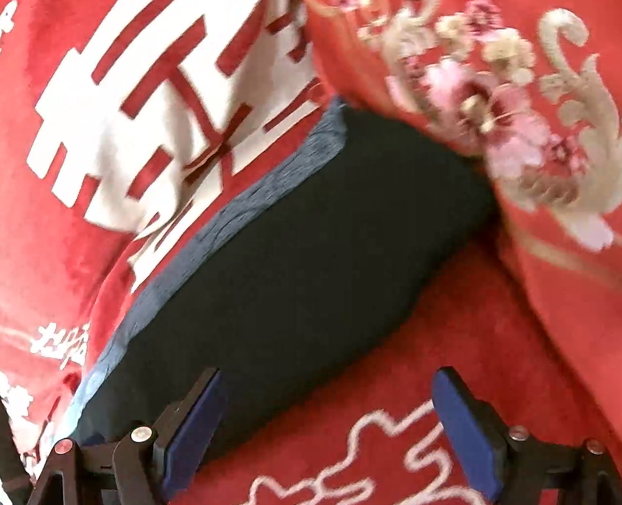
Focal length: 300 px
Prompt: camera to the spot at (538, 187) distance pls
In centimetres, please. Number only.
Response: 7.7

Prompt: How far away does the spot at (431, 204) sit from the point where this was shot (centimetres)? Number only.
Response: 13.1

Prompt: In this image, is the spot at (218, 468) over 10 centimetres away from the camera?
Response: yes

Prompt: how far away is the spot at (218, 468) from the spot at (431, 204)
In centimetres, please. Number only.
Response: 21.6

